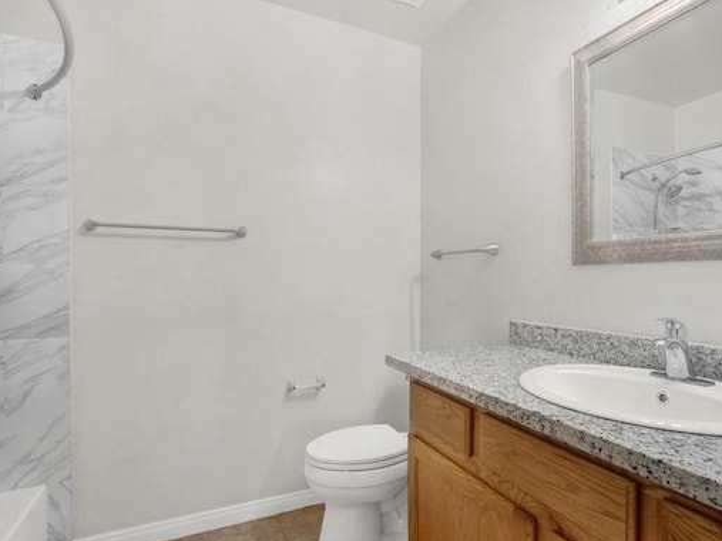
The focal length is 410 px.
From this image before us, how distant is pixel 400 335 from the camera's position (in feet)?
7.43

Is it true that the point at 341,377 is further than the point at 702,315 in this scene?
Yes

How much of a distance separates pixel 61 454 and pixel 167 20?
6.07 ft

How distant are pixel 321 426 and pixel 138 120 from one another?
1.62 meters

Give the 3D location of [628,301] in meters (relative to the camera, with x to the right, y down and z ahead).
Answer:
(0.82, 0.09, 1.21)

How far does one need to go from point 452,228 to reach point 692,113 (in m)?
1.09

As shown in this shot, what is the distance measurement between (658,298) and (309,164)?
1591 mm

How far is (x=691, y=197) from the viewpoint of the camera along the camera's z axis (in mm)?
1070

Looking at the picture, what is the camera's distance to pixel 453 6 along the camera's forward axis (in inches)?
79.2

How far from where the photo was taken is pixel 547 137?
59.6 inches

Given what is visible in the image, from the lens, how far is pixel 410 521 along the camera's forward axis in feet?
4.27

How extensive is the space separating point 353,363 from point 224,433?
69cm

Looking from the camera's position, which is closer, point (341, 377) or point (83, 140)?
point (83, 140)

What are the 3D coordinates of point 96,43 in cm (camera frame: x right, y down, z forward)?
(-107, -92, 177)

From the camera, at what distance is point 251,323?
77.3 inches

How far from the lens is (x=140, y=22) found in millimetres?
1838

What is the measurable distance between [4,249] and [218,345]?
85cm

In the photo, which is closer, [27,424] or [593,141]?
[593,141]

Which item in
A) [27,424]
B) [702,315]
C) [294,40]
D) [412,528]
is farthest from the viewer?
[294,40]

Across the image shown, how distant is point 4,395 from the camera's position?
1.61 meters

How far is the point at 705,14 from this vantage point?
41.5 inches

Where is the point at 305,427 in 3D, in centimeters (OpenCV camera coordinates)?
(-27, 78, 205)

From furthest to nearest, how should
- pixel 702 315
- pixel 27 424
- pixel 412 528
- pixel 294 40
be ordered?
pixel 294 40 > pixel 27 424 > pixel 412 528 > pixel 702 315
